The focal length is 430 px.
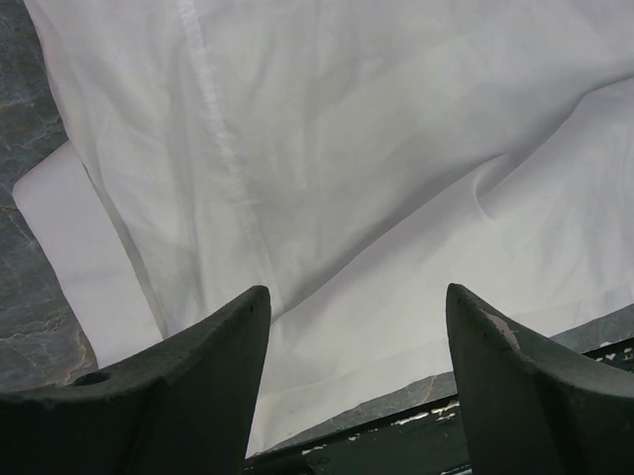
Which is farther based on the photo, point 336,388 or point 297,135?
point 336,388

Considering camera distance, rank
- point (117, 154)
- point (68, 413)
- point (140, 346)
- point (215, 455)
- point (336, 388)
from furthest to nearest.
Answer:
point (336, 388)
point (140, 346)
point (117, 154)
point (215, 455)
point (68, 413)

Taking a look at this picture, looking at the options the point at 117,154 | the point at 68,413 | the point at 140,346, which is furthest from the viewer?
the point at 140,346

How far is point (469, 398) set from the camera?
111 millimetres

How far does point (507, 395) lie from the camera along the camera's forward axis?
82 millimetres

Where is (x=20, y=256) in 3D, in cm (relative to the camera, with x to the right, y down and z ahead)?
(-17.0, 1.1, 26.4)

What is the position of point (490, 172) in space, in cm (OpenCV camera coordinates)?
(11.4, -4.3, 27.1)

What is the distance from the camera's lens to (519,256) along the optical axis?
26.8 centimetres

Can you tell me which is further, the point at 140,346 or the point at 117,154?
the point at 140,346

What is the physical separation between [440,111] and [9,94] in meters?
0.25

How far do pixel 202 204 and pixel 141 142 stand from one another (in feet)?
0.16

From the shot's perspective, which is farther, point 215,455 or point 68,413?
point 215,455

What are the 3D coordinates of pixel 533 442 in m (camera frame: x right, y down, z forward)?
(0.037, 0.035, 0.069)

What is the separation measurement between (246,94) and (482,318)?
0.21 m

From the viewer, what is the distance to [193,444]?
83 millimetres

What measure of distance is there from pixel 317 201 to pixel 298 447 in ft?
0.59

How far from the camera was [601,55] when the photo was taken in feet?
0.92

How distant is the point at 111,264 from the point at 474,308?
9.09 inches

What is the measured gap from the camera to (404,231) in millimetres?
270

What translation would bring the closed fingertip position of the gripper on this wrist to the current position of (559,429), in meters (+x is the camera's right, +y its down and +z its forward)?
(0.022, 0.010, -0.089)

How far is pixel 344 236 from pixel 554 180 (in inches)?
5.44

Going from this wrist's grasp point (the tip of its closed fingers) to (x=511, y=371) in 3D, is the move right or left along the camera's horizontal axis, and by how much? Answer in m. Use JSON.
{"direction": "right", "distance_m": 0.024}

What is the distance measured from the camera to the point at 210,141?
26.5cm

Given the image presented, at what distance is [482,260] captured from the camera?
261 millimetres

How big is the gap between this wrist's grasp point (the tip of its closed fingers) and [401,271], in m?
0.12

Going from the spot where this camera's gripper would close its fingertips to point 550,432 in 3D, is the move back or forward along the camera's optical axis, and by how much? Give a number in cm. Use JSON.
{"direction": "back", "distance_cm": 8.6}

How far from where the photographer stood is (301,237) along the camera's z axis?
0.28 meters
